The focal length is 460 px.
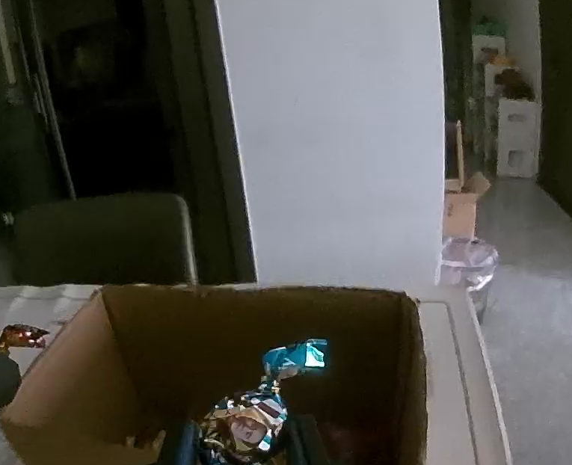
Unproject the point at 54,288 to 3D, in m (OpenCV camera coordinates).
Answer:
(-0.365, 0.080, 0.661)

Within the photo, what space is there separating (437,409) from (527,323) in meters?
1.496

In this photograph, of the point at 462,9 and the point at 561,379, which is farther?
the point at 462,9

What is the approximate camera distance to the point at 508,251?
84.49 inches

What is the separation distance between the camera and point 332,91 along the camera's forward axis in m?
1.227

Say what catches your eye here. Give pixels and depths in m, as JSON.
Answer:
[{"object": "blue-and-gold foil-wrapped candy", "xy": [242, 426], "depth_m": 0.106}]

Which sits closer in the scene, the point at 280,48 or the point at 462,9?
the point at 280,48

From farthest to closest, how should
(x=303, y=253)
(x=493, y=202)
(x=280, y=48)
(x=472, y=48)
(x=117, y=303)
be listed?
1. (x=472, y=48)
2. (x=493, y=202)
3. (x=303, y=253)
4. (x=280, y=48)
5. (x=117, y=303)

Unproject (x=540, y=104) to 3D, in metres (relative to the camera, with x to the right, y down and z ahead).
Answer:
(1.809, -0.969, 2.853)

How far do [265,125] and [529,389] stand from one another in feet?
3.837

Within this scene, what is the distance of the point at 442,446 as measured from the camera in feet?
1.116

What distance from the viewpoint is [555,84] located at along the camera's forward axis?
101.89 inches

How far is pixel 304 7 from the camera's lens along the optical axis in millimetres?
1136

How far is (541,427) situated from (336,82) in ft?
3.822

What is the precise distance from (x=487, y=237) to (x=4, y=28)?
2415mm

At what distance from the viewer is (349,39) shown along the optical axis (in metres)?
1.161

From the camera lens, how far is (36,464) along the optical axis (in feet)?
0.705

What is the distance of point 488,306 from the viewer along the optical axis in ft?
5.743
